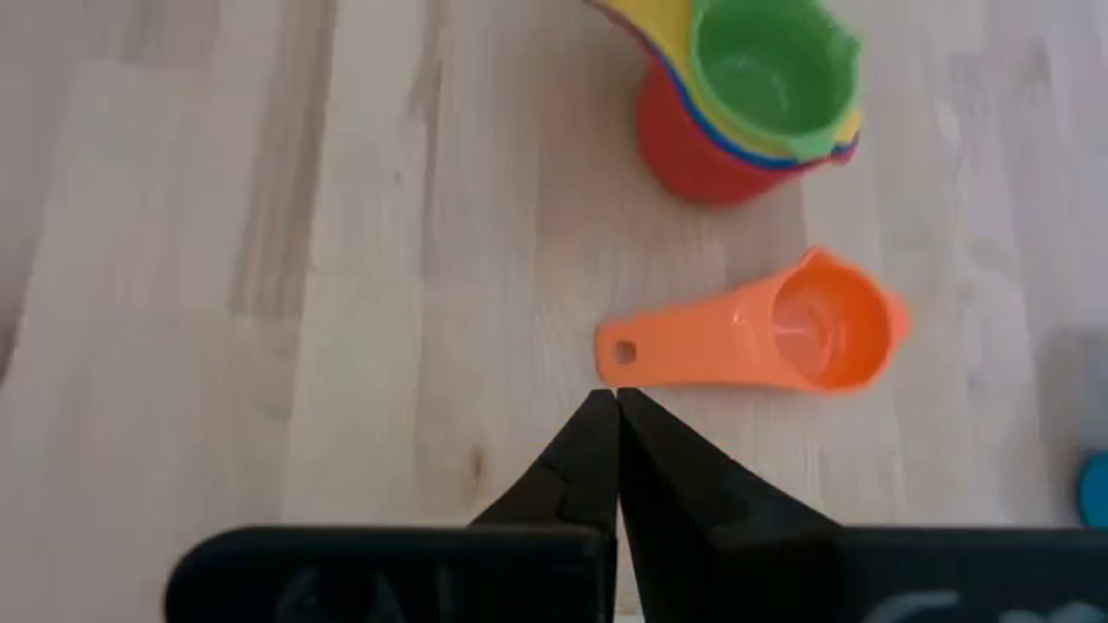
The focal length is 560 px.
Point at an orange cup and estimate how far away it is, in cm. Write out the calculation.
Location: (805, 331)
Opposite edges: (640, 314), (910, 323)
Size in pixels = sqrt((910 - 640)**2 + (323 - 314)**2) = 270 px
Actual size ~ 12.0 cm
Distance from the camera = focal length * actual size / size in pixels = 560 * 12.0 / 270 = 24.9 cm
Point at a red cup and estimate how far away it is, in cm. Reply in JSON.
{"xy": [702, 173], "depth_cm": 23.9}
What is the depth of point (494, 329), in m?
0.238
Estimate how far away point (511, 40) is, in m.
0.265
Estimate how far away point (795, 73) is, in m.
0.241
